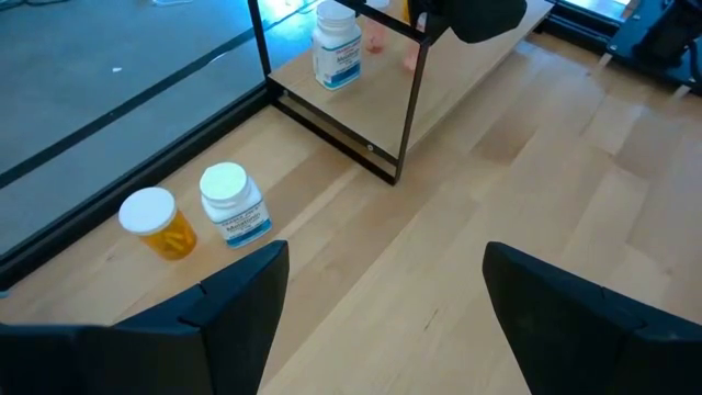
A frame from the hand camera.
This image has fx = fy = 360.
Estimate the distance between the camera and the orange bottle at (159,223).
The orange bottle at (159,223) sits about 0.293 meters away.
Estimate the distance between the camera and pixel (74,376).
Pixel (74,376) sits about 0.037 meters away.
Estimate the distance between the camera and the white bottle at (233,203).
The white bottle at (233,203) sits about 0.298 meters away.
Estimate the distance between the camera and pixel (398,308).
Pixel (398,308) sits about 0.327 meters away.
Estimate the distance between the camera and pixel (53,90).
Pixel (53,90) sits about 1.625 meters away.
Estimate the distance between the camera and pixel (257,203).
Pixel (257,203) sits about 0.320 meters away.
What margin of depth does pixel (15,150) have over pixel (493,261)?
By about 1.330 meters.
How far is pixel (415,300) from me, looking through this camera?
It's roughly 0.331 meters from the lens.
